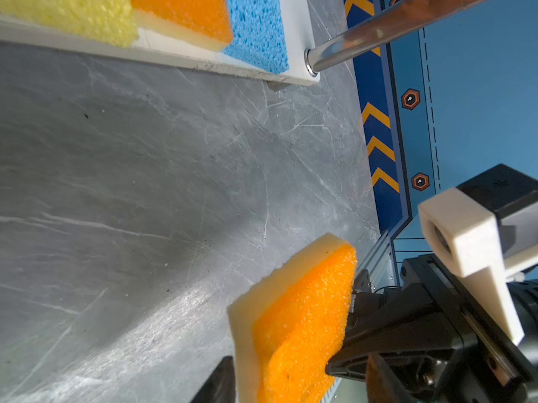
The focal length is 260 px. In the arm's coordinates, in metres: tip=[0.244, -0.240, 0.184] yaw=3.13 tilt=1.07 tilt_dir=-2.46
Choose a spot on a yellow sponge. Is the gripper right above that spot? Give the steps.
Yellow sponge: pixel (98, 20)
Where the gripper would land: (270, 363)
Error right in the image ~ -0.045 m
Error up in the image ~ 0.150 m
Image right, in the arm's axes = (cos(yaw), sin(yaw)) = (cos(3.13), sin(3.13)) = (-1.000, 0.012)
Image up, in the arm's axes = (-sin(yaw), cos(yaw)) = (-0.012, -1.000)
Move = error right * image right + error up * image up = -0.045 * (-1.000, 0.012) + 0.150 * (-0.012, -1.000) = (0.043, -0.151) m
New position = tip + move = (0.244, -0.240) + (0.043, -0.151) = (0.287, -0.391) m
Distance to move = sqrt(0.043**2 + (-0.151)**2) = 0.157 m
Lined up (within 0.02 m)? 0.157 >= 0.02, so no
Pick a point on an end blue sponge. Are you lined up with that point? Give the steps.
End blue sponge: pixel (256, 47)
Where the gripper would land: (270, 363)
Error right in the image ~ 0.061 m (measured parallel to the ground, though from here the point appears left of the landing spot)
Error up in the image ~ 0.208 m
Image right, in the arm's axes = (cos(yaw), sin(yaw)) = (cos(3.13), sin(3.13)) = (-1.000, 0.012)
Image up, in the arm's axes = (-sin(yaw), cos(yaw)) = (-0.012, -1.000)
Move = error right * image right + error up * image up = 0.061 * (-1.000, 0.012) + 0.208 * (-0.012, -1.000) = (-0.063, -0.207) m
New position = tip + move = (0.244, -0.240) + (-0.063, -0.207) = (0.181, -0.447) m
Distance to move = sqrt((-0.063)**2 + (-0.207)**2) = 0.216 m
Lined up (within 0.02 m)? 0.216 >= 0.02, so no
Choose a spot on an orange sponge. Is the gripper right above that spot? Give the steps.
Orange sponge: pixel (195, 21)
Where the gripper would land: (270, 363)
Error right in the image ~ 0.003 m
Error up in the image ~ 0.183 m
Image right, in the arm's axes = (cos(yaw), sin(yaw)) = (cos(3.13), sin(3.13)) = (-1.000, 0.012)
Image up, in the arm's axes = (-sin(yaw), cos(yaw)) = (-0.012, -1.000)
Move = error right * image right + error up * image up = 0.003 * (-1.000, 0.012) + 0.183 * (-0.012, -1.000) = (-0.005, -0.183) m
New position = tip + move = (0.244, -0.240) + (-0.005, -0.183) = (0.239, -0.423) m
Distance to move = sqrt((-0.005)**2 + (-0.183)**2) = 0.183 m
Lined up (within 0.02 m)? 0.183 >= 0.02, so no
